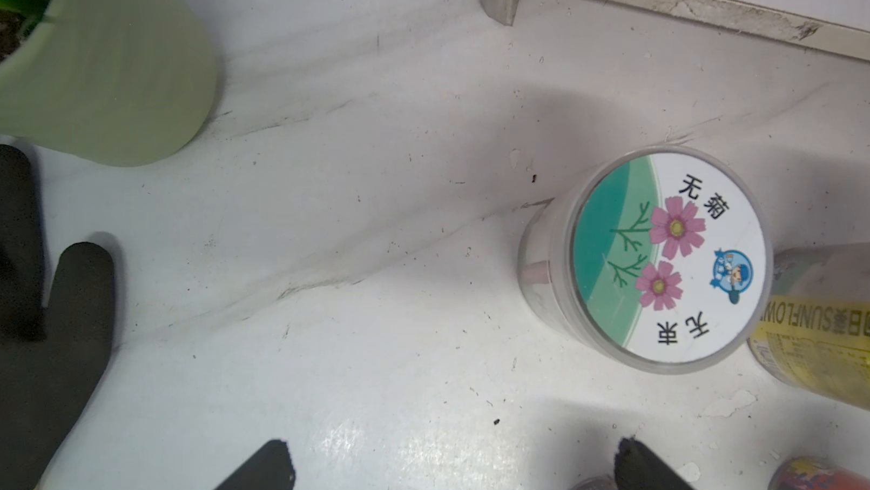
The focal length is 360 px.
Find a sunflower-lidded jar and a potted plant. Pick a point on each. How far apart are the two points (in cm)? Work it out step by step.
Sunflower-lidded jar: pixel (645, 260), depth ≈ 13.8 cm
Potted plant: pixel (83, 68), depth ≈ 14.1 cm
Offset across the image ≈ 22.7 cm
Depth offset = 14.1 − 13.8 = 0.3 cm
Straight-line distance = √(offset across the image² + depth offset²) = √(22.7² + 0.3²) = 22.7 cm
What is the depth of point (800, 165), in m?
0.235
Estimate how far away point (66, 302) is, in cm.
19.4
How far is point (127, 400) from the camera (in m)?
0.209
